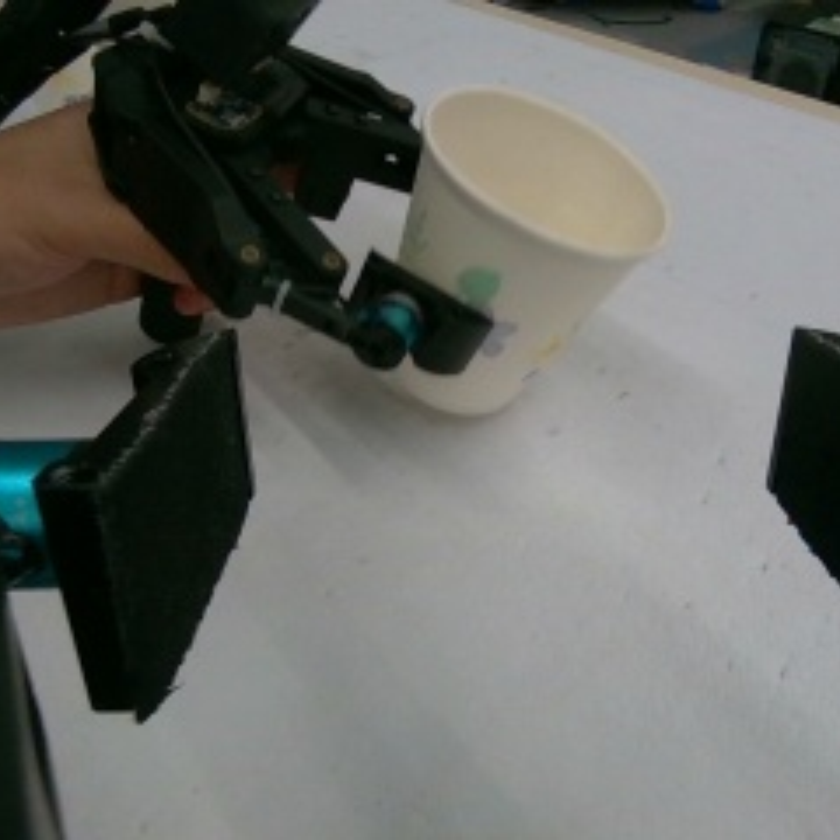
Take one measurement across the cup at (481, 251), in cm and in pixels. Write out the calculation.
Actual size ≈ 6.5 cm
Edges: (402, 236), (622, 278)
Size in the image = √((622 − 402)² + (278 − 236)²) = 224 px
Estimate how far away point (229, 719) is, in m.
0.193
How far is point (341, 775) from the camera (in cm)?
18.2
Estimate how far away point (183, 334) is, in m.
0.290
